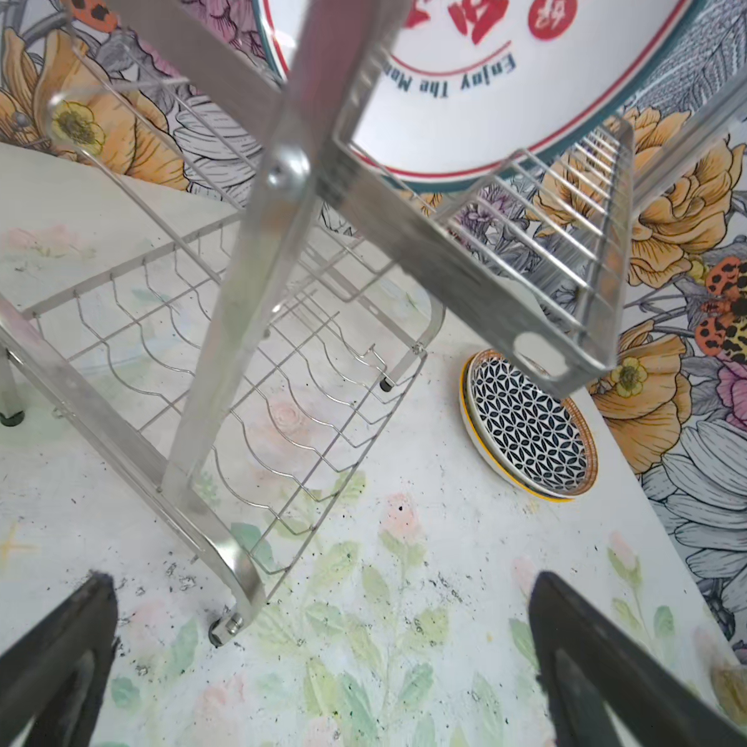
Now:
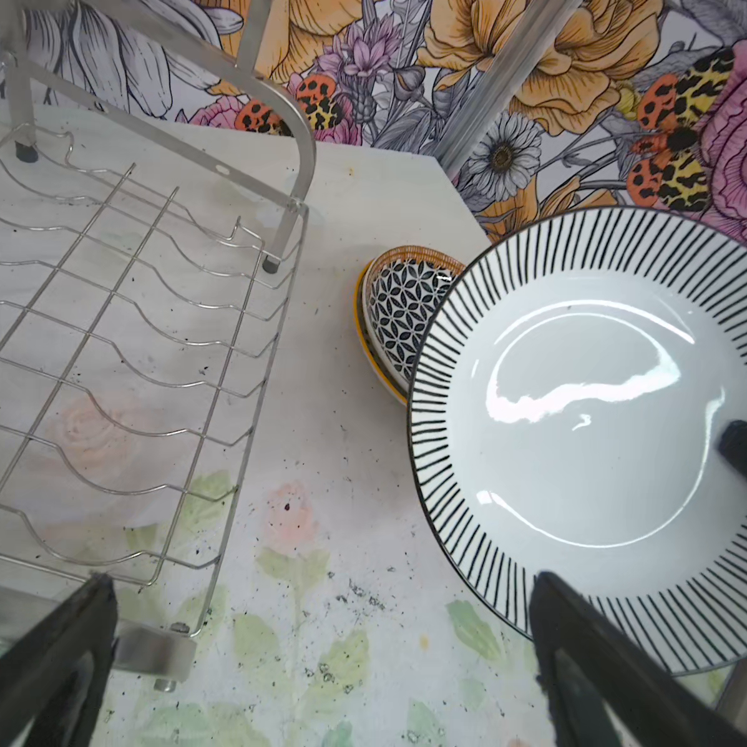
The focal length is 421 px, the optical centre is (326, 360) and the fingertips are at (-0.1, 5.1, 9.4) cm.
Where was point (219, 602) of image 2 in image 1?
[354, 552]
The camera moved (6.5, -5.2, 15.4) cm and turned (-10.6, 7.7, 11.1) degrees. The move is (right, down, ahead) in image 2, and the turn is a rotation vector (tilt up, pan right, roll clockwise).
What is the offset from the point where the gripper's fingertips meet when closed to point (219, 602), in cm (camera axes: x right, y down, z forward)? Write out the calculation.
Match in image 1: (354, 552)
Lens distortion: small
With the camera's turn undone = (354, 552) rotated by (10.6, -7.7, -11.1) degrees = (324, 461)
Shift in y = 461 - 602 = -141 px
Pixels from centre = 461 - 360 = 101 px
Depth = (focal length × move down - pixels from centre × move ahead) / shift = (421 × (-5.2) - 101 × 15.4) / (-141) = (-2189.2 - 1555.4) / (-141) = -3744.6 / (-141) = 26.6 cm
Right of the camera ≈ -6.7 cm
Down from the camera ≈ 14.3 cm
Offset = (right, down, depth) - fingertips = (-6.7, 14.3, 26.6) - (-0.1, 5.1, 9.4) = (-6.6, 9.2, 17.2) cm
Would the fingertips close on that exact spot? no
